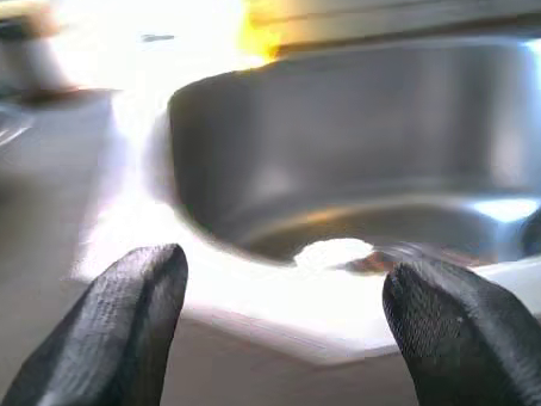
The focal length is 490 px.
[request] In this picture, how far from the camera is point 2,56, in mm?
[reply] 461mm
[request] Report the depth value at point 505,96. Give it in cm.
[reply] 56.0cm
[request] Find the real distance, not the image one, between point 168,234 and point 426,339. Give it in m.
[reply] 0.115m
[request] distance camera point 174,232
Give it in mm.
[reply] 181mm
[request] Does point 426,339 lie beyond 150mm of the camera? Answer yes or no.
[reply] no
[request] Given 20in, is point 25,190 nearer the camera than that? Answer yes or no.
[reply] yes
